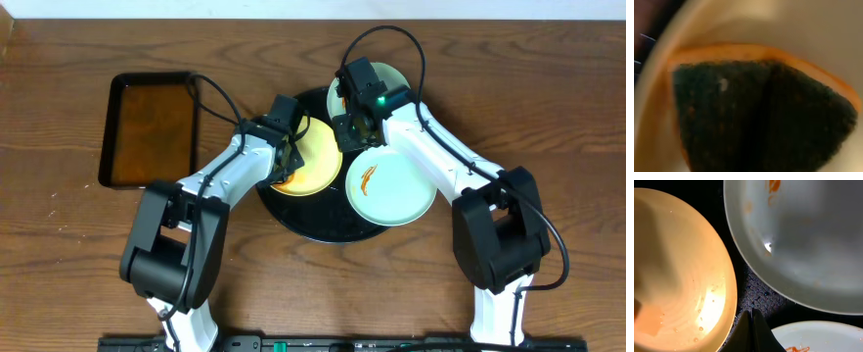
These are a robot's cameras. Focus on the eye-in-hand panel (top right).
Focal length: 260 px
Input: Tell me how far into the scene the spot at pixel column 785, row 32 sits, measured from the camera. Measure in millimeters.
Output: Roughly 93 millimeters.
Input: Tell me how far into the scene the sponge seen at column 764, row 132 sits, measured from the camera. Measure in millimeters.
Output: Roughly 65 millimeters.
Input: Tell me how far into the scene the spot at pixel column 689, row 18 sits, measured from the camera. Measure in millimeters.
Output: Roughly 82 millimeters.
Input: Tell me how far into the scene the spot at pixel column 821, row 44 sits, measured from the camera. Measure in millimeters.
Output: Roughly 95 millimeters.
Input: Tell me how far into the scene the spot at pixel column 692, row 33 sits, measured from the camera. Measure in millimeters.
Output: Roughly 84 millimeters.
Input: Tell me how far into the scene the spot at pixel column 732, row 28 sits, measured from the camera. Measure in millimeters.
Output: Roughly 89 millimeters.
